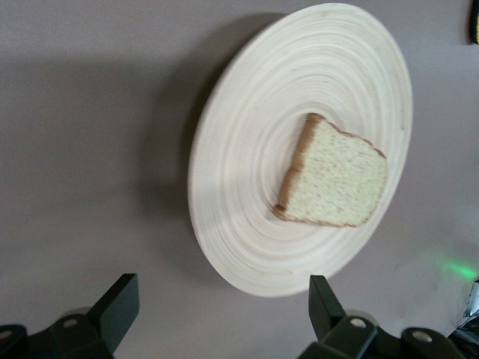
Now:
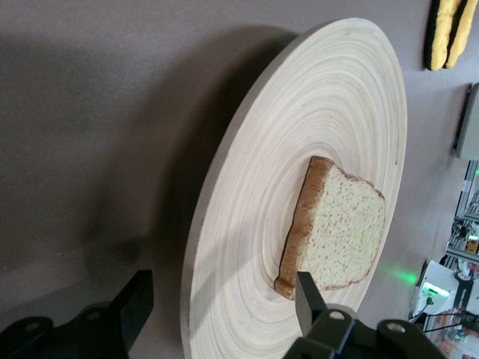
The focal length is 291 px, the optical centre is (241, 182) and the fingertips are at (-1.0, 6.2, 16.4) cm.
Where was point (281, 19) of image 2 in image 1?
[284, 7]
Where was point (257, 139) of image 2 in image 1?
[246, 92]
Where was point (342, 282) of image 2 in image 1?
[336, 221]
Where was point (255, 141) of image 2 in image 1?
[244, 93]
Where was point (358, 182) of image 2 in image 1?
[354, 138]
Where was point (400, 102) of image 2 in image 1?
[400, 72]
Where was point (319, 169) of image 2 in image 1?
[311, 122]
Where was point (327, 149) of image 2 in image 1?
[325, 109]
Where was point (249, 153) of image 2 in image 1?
[240, 100]
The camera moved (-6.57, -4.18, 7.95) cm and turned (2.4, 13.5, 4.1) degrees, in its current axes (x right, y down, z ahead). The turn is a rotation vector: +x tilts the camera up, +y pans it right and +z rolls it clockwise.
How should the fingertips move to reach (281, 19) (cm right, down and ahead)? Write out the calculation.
Match in image 1: (284, 7)
Lens distortion: small
With the camera's turn undone = (284, 7) rotated by (-2.4, -13.5, -4.1) degrees = (203, 23)
Shift in x = 203 - 281 = -78 px
Pixels from centre = 203 - 241 = -38 px
Depth = (focal length * move right - pixels from centre * move ahead) / shift = (291 * (-6.57) - (-38) * 7.95) / (-78) = (-1911.87 - (-302.1)) / (-78) = -1609.77 / (-78) = 20.6 cm
Right of the camera ≈ 2.8 cm
Down from the camera ≈ -11.7 cm
Offset = (right, down, depth) - fingertips = (2.8, -11.7, 20.6) - (-1.0, 6.2, 16.4) = (3.8, -17.9, 4.2) cm
Would the fingertips close on that exact spot? no
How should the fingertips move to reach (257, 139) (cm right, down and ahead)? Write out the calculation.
Match in image 1: (246, 92)
Lens distortion: small
With the camera's turn undone = (246, 92) rotated by (-2.4, -13.5, -4.1) degrees = (171, 105)
Shift in x = 171 - 257 = -86 px
Pixels from centre = 171 - 241 = -70 px
Depth = (focal length * move right - pixels from centre * move ahead) / shift = (291 * (-6.57) - (-70) * 7.95) / (-86) = (-1911.87 - (-556.5)) / (-86) = -1355.37 / (-86) = 15.8 cm
Right of the camera = (x - centre x) * depth / focal length = (257 - 241) * 15.8 / 291 = 0.9 cm
Down from the camera = (y - centre y) * depth / focal length = (139 - 182) * 15.8 / 291 = -2.3 cm
Offset = (right, down, depth) - fingertips = (0.9, -2.3, 15.8) - (-1.0, 6.2, 16.4) = (1.9, -8.5, -0.6) cm
Would the fingertips close on that exact spot? no
